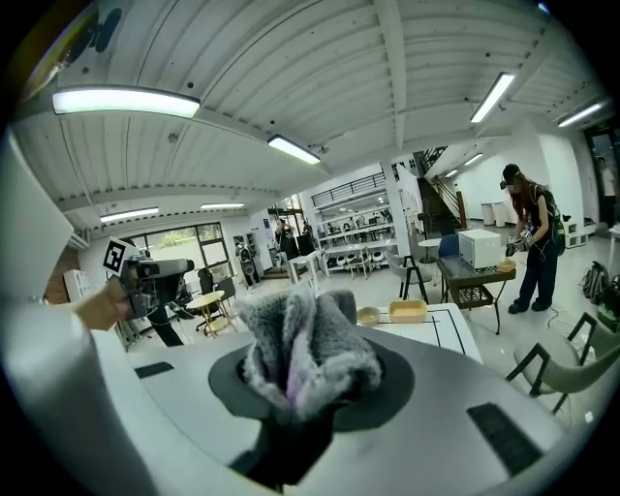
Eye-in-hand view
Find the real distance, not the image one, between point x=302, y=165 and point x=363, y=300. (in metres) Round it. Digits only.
3.4
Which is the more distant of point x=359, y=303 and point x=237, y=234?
point x=237, y=234
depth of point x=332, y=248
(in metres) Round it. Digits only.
4.2
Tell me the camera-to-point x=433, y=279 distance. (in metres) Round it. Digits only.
2.2
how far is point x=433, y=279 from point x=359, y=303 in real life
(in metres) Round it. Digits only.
1.4
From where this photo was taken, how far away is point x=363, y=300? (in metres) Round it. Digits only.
2.3
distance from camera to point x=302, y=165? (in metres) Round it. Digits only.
3.4
